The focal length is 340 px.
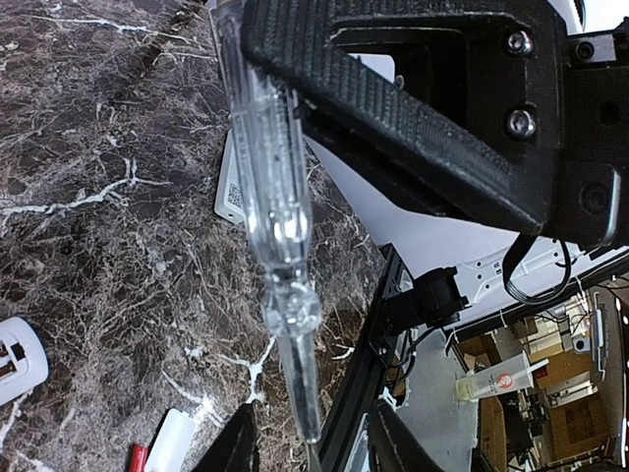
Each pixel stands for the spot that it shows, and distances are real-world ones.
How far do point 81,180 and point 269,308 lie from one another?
0.875ft

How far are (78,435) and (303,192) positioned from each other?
0.753 ft

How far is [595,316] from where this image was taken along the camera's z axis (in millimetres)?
542

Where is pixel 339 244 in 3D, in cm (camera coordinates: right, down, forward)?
(5.5, 1.1, 55.0)

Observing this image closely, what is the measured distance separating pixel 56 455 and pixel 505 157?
0.27 m

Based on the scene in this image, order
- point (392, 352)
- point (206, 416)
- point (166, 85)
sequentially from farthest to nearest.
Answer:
point (392, 352) > point (166, 85) > point (206, 416)

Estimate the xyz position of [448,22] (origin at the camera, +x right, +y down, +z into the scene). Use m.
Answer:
(0.032, -0.049, 0.061)

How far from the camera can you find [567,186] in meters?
0.06

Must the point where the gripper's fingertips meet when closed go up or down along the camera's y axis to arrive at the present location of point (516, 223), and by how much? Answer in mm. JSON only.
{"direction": "up", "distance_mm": 57}

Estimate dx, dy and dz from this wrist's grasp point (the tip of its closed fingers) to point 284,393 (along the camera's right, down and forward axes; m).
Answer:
(-0.025, 0.107, 0.229)

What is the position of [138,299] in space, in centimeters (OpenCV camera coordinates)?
(-13.6, 5.0, 24.8)

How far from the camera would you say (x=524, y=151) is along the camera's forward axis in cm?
6.3

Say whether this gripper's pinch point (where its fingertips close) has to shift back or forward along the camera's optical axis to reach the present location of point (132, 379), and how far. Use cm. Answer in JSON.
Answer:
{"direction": "forward", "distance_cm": 12.1}

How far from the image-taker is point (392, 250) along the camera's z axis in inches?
28.54

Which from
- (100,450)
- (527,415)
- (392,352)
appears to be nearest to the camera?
(100,450)

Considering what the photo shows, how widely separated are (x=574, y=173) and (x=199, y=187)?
350mm

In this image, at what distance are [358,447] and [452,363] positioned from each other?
0.48 meters

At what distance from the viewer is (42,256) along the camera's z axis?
196mm

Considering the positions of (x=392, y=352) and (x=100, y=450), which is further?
(x=392, y=352)

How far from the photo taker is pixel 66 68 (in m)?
0.26

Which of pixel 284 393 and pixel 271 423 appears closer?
pixel 271 423

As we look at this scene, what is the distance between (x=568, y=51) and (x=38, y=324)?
11.81 inches

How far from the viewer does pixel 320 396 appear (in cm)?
36.0

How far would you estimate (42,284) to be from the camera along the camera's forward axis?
188 millimetres

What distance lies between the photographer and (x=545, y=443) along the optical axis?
9.761 ft

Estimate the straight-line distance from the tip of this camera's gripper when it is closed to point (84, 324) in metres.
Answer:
0.20
